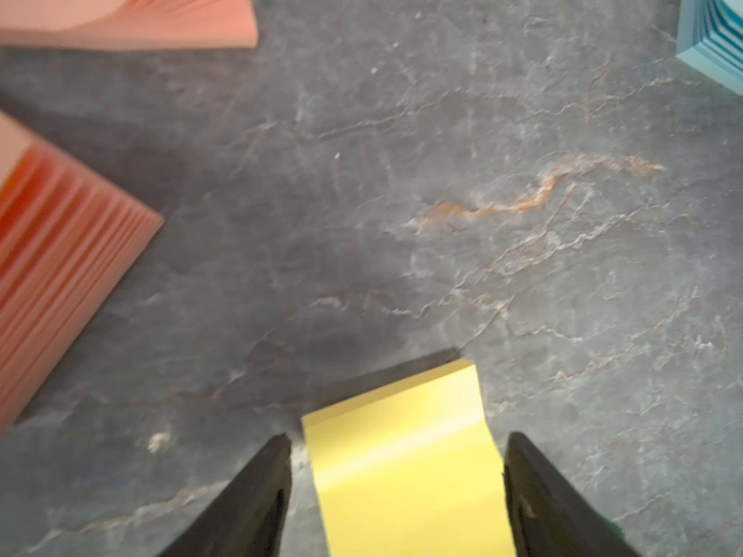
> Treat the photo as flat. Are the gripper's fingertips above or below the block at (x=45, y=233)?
Below.
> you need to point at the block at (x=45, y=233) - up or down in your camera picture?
Up.
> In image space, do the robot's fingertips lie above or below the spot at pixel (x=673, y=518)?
Above.
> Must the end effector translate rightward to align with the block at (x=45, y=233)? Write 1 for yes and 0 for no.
0
